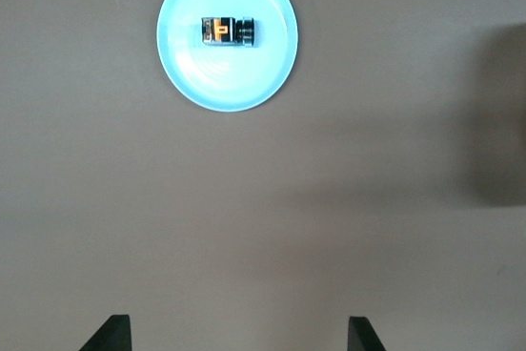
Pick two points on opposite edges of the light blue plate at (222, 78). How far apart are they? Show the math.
Real span: about 18.6 cm
Edge pixels: (156, 38), (297, 38)
Apparent span = 297 - 156 = 141 px
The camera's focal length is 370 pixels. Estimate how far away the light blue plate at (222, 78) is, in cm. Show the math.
Depth = focal length * real span / apparent span = 370 * 18.6 / 141 = 48.8 cm
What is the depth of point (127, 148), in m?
0.543
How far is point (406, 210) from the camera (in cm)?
56.3
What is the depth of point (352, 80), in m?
0.512
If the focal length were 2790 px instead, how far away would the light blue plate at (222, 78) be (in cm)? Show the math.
Depth = focal length * real span / apparent span = 2790 * 18.6 / 141 = 368.0 cm
